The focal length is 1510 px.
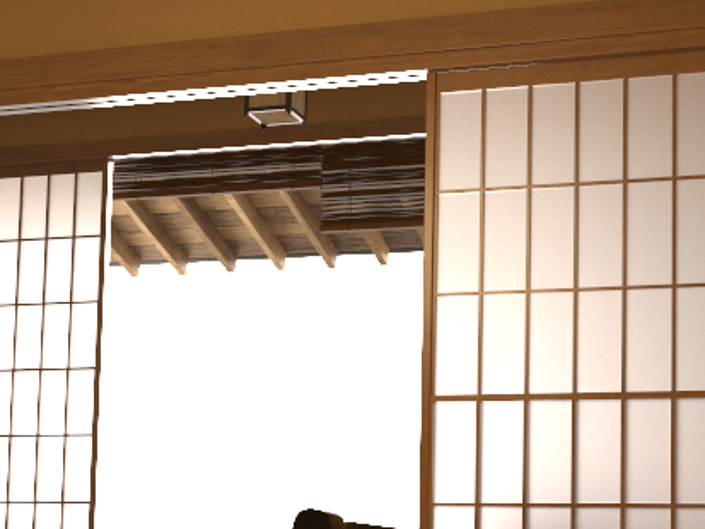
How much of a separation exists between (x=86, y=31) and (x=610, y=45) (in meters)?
1.63

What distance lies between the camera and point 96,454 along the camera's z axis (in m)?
6.35

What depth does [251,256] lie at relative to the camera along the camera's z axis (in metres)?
8.29

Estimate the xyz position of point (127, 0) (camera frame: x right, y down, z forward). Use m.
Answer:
(-0.69, -0.80, 4.76)

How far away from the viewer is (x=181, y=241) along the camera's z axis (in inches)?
323

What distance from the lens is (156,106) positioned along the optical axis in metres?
6.58

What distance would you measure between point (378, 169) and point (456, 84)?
1903mm

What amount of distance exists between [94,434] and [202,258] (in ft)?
7.07

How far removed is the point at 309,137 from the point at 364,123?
239 millimetres

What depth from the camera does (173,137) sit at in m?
6.52

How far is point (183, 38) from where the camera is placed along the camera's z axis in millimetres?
4667

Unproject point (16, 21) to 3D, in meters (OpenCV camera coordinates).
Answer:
(-1.05, -0.75, 4.87)

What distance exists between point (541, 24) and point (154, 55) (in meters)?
1.18

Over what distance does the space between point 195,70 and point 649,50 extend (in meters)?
1.34

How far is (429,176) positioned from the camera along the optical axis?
4340 mm

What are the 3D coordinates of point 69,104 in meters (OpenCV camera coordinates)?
(-0.88, -0.49, 4.80)

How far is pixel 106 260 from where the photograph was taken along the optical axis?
6537 millimetres

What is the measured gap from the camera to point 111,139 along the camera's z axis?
661 cm
